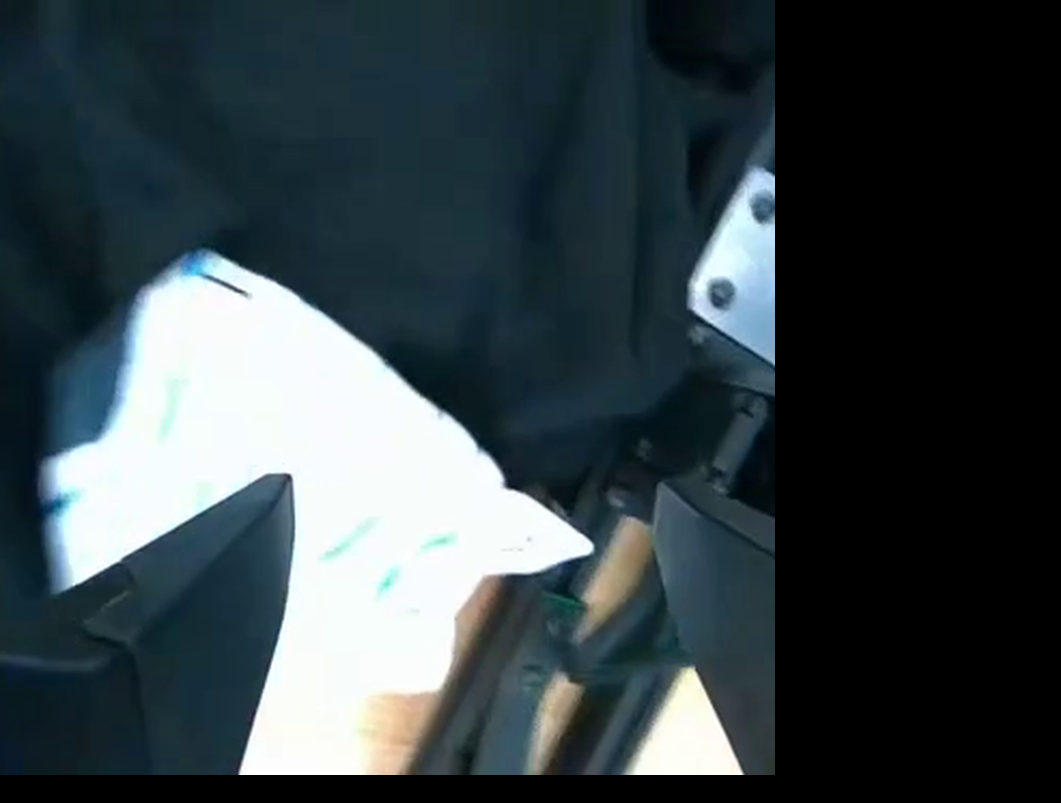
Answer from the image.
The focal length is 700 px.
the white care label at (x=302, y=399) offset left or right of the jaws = left by 4 cm
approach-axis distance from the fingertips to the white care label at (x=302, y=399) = 5 cm
